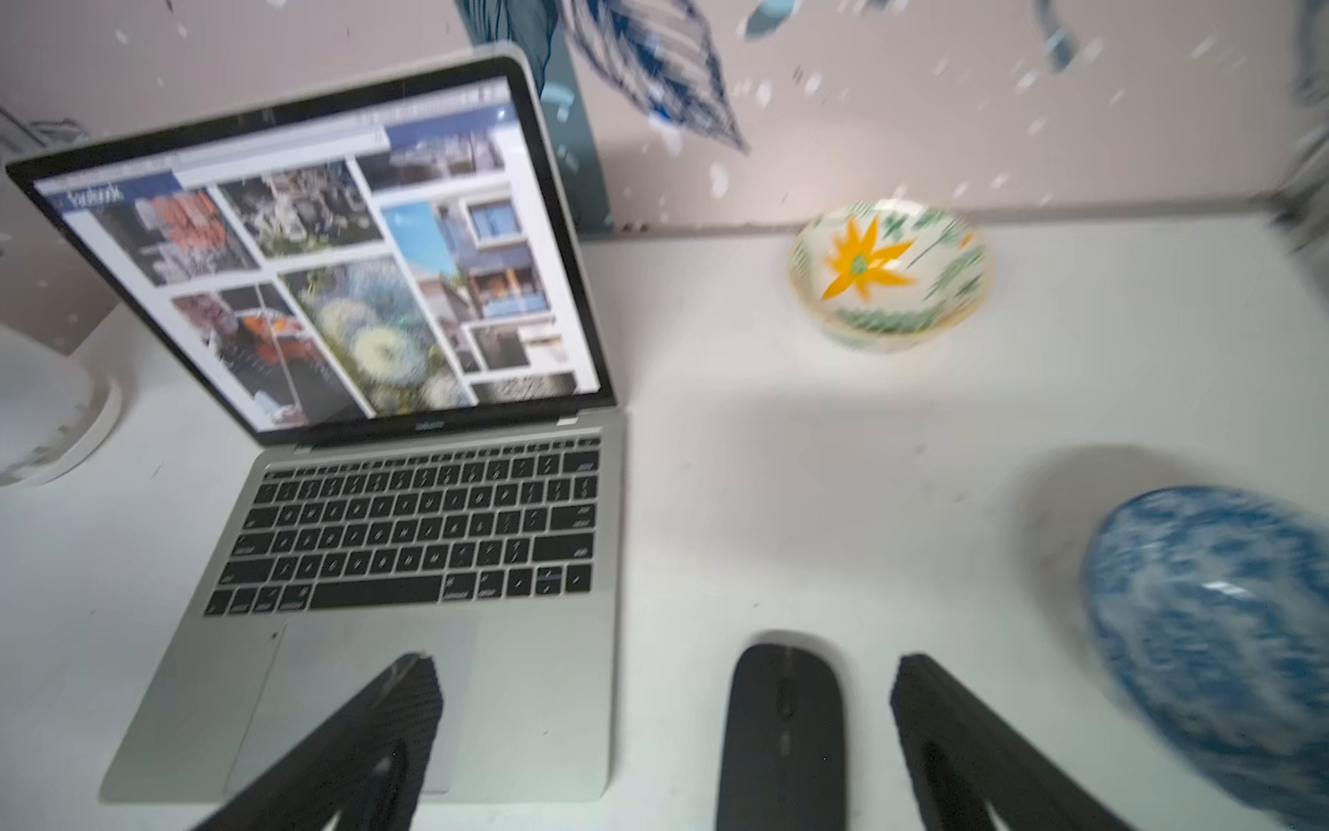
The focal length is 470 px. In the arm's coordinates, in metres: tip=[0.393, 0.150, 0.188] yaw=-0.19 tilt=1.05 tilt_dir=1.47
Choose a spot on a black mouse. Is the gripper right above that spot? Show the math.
Black mouse: at (784, 734)
Going straight down, the gripper lands at: (719, 715)
Gap right in the picture: about 0.031 m
Gap up in the picture: about -0.008 m
Picture right, in the arm's axes = (cos(yaw), sin(yaw)) = (cos(-0.19), sin(-0.19)) = (0.982, -0.189)
Picture up, in the arm's axes = (-sin(yaw), cos(yaw)) = (0.189, 0.982)
Move = gap right * picture right + gap up * picture up = 0.031 * (0.982, -0.189) + (-0.008) * (0.189, 0.982) = (0.029, -0.014) m
New position = tip + move = (0.393, 0.150) + (0.029, -0.014) = (0.422, 0.136) m
Distance to move = sqrt(0.029^2 + (-0.014)^2) = 0.032 m
Lined up (within 0.02 m)? 0.032 >= 0.02, so no
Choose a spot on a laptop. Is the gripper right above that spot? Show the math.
Laptop: at (503, 683)
Going straight down, the gripper lands at: (719, 715)
Gap right in the picture: about -0.123 m
Gap up in the picture: about 0.014 m
Picture right, in the arm's axes = (cos(yaw), sin(yaw)) = (cos(-0.19), sin(-0.19)) = (0.982, -0.189)
Picture up, in the arm's axes = (-sin(yaw), cos(yaw)) = (0.189, 0.982)
Move = gap right * picture right + gap up * picture up = -0.123 * (0.982, -0.189) + 0.014 * (0.189, 0.982) = (-0.118, 0.037) m
New position = tip + move = (0.393, 0.150) + (-0.118, 0.037) = (0.275, 0.187) m
Distance to move = sqrt((-0.118)^2 + 0.037^2) = 0.124 m
Lined up (within 0.02 m)? 0.124 >= 0.02, so no
